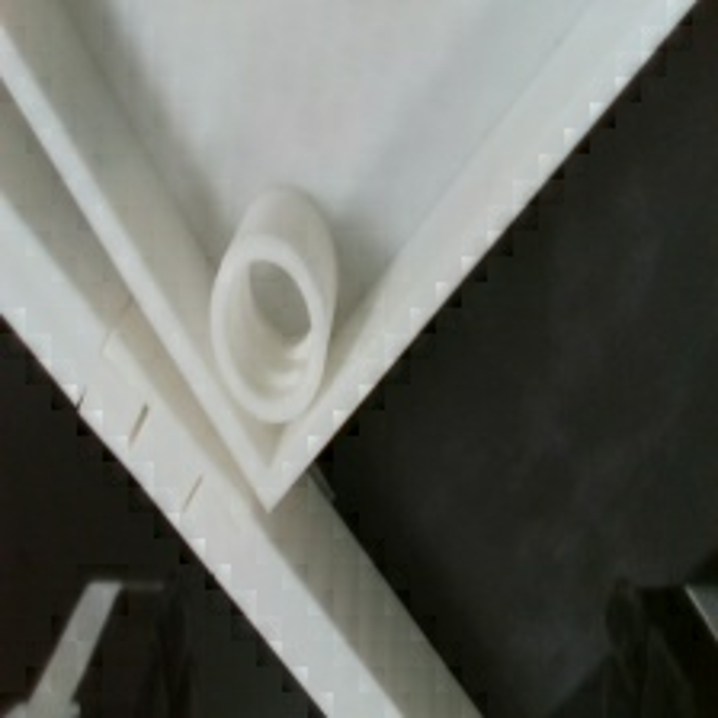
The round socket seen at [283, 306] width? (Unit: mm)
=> 33
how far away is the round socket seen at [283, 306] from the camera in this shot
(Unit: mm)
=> 162
